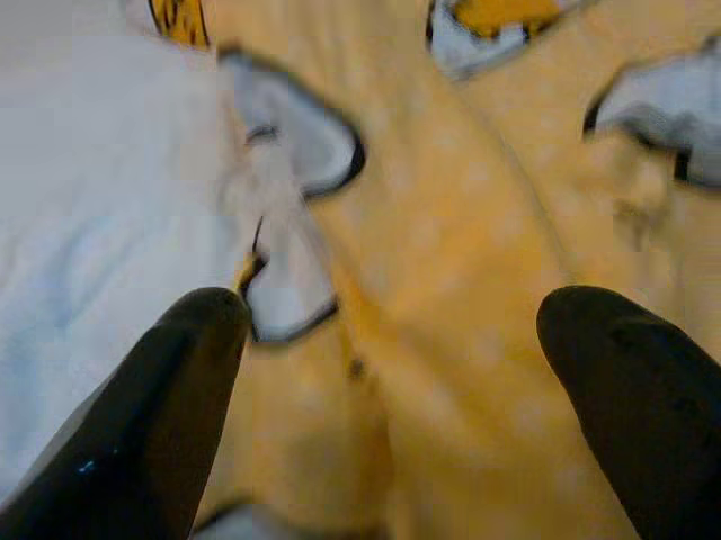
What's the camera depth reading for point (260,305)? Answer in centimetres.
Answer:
Approx. 19.0 cm
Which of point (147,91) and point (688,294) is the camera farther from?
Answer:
Point (147,91)
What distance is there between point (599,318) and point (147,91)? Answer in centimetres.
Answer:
Approx. 39.8 cm
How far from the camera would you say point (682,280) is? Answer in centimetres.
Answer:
Approx. 18.2 cm
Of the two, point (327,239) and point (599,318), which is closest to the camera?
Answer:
Point (599,318)
